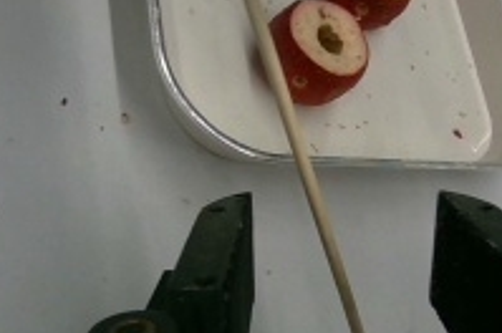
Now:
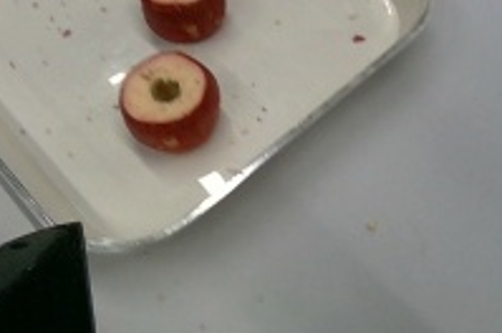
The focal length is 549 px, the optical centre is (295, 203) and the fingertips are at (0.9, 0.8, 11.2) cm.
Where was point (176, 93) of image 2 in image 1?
[336, 49]
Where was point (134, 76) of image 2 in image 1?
[312, 5]
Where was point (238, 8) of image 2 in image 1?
[392, 30]
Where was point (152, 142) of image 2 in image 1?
[287, 69]
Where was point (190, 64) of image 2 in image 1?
[361, 39]
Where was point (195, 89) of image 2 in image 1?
[354, 61]
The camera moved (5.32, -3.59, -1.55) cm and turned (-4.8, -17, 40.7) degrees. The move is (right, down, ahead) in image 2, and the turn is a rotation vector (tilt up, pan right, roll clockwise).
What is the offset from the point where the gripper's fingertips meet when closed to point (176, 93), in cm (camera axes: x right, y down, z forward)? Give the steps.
Match in image 1: (336, 49)
Lens distortion: small
With the camera's turn undone = (336, 49) rotated by (4.8, 17, -40.7) degrees = (359, -51)
Shift in x = 359 - 176 = 183 px
Pixels from centre = 359 - 295 = 64 px
Depth = (focal length × move right - pixels from centre × move ahead) / shift = (549 × 5.32 - 64 × (-1.55)) / 183 = (2920.68 - (-99.2)) / 183 = 3019.88 / 183 = 16.5 cm
Right of the camera = (x - centre x) × depth / focal length = (176 - 295) × 16.5 / 549 = -3.6 cm
Down from the camera = (y - centre y) × depth / focal length = (93 - 203) × 16.5 / 549 = -3.3 cm
Offset = (right, down, depth) - fingertips = (-3.6, -3.3, 16.5) - (0.9, 0.8, 11.2) = (-4.5, -4.1, 5.3) cm
Would closing now pinch that exact spot? no
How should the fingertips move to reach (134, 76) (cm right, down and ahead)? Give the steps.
Match in image 1: (312, 5)
Lens distortion: small
With the camera's turn undone = (312, 5) rotated by (4.8, 17, -40.7) degrees = (310, -66)
Shift in x = 310 - 134 = 176 px
Pixels from centre = 310 - 295 = 15 px
Depth = (focal length × move right - pixels from centre × move ahead) / shift = (549 × 5.32 - 15 × (-1.55)) / 176 = (2920.68 - (-23.25)) / 176 = 2943.93 / 176 = 16.7 cm
Right of the camera = (x - centre x) × depth / focal length = (134 - 295) × 16.7 / 549 = -4.9 cm
Down from the camera = (y - centre y) × depth / focal length = (76 - 203) × 16.7 / 549 = -3.9 cm
Offset = (right, down, depth) - fingertips = (-4.9, -3.9, 16.7) - (0.9, 0.8, 11.2) = (-5.8, -4.7, 5.5) cm
Would closing now pinch that exact spot? no
